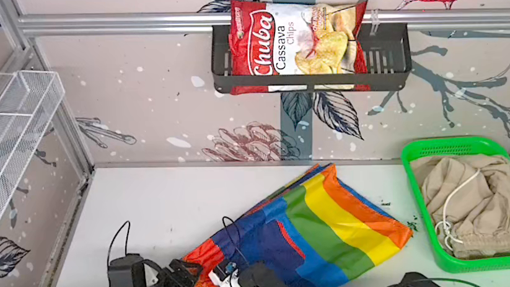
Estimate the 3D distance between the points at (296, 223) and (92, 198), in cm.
55.3
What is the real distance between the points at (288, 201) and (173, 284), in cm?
35.0
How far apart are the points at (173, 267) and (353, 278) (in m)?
0.386
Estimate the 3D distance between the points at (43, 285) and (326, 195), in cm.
71.9
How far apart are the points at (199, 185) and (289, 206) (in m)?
0.267
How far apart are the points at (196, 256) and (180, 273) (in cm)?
8.3
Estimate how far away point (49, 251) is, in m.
1.112
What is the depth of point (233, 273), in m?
0.851
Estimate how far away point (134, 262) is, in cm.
77.7
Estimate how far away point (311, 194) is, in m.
1.126
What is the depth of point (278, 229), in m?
1.052
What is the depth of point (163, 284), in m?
0.872
